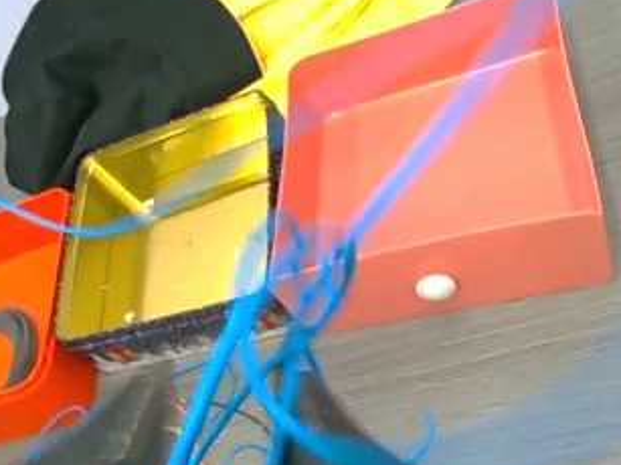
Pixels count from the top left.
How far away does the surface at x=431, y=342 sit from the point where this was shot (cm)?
47.2 centimetres

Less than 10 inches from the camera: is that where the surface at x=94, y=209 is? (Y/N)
N

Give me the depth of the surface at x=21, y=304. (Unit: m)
0.646 metres

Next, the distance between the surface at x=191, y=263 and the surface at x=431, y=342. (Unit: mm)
200 millimetres

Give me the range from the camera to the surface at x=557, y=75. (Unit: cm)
55.1 centimetres

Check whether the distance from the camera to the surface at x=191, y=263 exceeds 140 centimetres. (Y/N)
N

